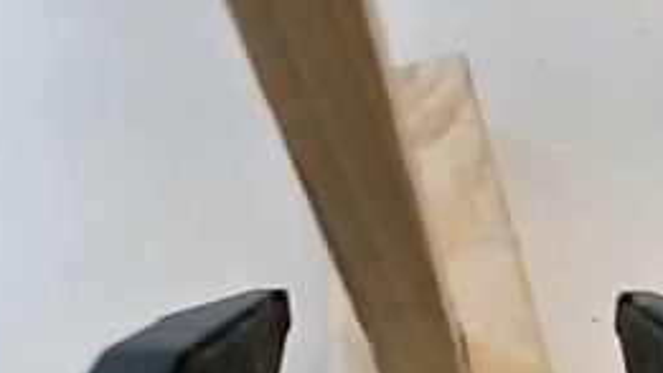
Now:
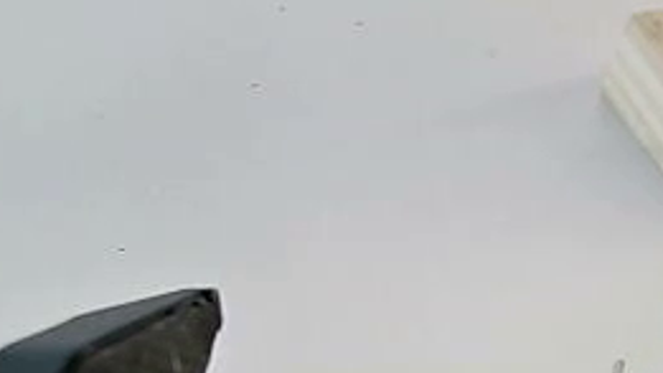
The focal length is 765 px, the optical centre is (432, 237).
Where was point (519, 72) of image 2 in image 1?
out of view
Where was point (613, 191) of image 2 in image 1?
out of view
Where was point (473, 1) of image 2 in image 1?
out of view
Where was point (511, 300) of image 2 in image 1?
out of view
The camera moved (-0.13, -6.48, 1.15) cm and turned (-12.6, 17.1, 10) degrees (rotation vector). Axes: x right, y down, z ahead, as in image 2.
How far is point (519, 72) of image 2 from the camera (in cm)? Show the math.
Match in image 1: out of view, so can't triangulate
Depth ≈ 22.4 cm
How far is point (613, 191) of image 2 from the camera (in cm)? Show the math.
Match in image 1: out of view, so can't triangulate
Depth ≈ 19.7 cm
